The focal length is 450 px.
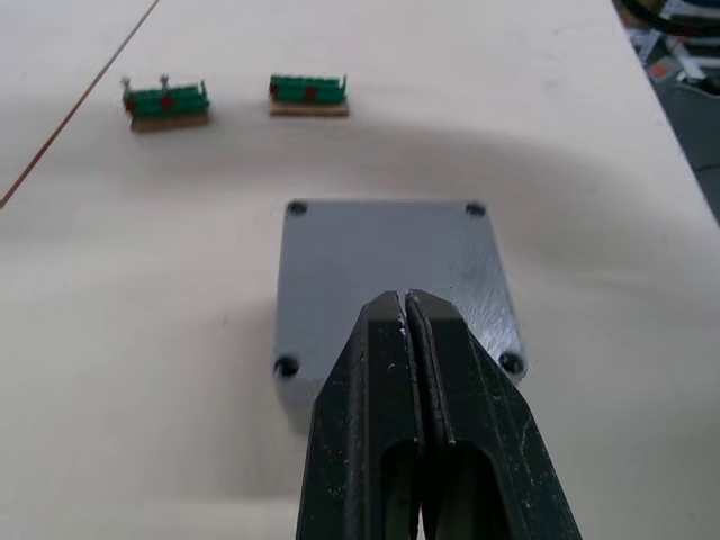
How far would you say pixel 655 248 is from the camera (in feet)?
0.764

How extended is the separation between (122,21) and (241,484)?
0.343 metres

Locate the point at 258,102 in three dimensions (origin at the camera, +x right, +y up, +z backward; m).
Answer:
(-0.065, 0.106, -0.281)

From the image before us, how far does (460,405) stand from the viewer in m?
0.061

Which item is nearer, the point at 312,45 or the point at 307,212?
the point at 307,212

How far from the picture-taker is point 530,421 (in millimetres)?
63

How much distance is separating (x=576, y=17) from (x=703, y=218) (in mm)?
229

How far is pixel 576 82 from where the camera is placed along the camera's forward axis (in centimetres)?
32.4

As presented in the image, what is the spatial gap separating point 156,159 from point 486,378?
238 mm

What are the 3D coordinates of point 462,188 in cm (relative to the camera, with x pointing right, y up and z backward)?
(5.8, 4.5, -24.8)

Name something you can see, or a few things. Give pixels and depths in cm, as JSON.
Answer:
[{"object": "lid", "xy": [395, 267], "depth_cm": 14.5}]

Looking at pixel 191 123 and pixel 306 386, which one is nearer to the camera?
pixel 306 386

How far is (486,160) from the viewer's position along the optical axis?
264 millimetres

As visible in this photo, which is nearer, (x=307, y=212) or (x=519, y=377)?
(x=519, y=377)

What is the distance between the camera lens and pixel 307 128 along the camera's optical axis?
0.888 ft

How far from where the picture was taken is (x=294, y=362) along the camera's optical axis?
127mm

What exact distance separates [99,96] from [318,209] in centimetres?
21.0

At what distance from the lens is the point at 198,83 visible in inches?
11.38
